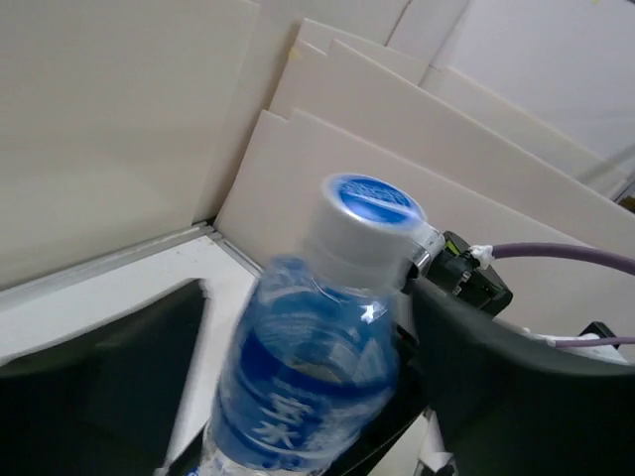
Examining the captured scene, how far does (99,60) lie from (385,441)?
631 mm

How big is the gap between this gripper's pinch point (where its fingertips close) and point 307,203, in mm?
825

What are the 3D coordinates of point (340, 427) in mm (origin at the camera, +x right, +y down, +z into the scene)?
(6, 53, 112)

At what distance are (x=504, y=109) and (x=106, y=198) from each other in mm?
1714

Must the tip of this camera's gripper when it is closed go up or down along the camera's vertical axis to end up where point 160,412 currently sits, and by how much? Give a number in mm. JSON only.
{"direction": "down", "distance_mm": 32}

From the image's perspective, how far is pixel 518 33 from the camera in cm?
166.9

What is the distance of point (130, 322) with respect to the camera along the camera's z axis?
100 millimetres

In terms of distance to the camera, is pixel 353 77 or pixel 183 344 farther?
pixel 353 77

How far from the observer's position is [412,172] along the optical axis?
2.847 feet

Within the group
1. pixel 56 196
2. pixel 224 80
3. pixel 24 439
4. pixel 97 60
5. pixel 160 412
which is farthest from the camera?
pixel 224 80

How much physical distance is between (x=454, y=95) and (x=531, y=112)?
1.145ft

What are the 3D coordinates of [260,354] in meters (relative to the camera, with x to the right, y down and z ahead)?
(-0.017, 0.031, 0.107)

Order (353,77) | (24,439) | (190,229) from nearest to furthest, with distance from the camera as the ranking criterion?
(24,439)
(353,77)
(190,229)

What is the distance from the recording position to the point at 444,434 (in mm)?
110

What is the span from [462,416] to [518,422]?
3.0 centimetres

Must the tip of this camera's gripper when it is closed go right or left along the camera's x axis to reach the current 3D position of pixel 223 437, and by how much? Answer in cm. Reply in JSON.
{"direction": "left", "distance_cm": 2.6}

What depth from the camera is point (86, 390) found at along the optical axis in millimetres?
77

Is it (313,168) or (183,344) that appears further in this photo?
(313,168)

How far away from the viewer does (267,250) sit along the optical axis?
3.407ft

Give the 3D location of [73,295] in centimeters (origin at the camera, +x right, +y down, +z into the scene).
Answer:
(-44.5, 9.3, 69.4)

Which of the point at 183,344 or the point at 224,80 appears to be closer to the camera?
the point at 183,344

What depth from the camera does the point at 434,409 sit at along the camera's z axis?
0.120 m

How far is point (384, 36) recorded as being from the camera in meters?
1.293

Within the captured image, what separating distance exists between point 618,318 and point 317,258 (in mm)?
952

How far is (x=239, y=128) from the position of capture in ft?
3.097

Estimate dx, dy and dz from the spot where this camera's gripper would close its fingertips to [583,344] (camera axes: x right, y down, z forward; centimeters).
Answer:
(28.2, 9.0, 25.3)

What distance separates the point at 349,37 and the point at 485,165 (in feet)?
1.799
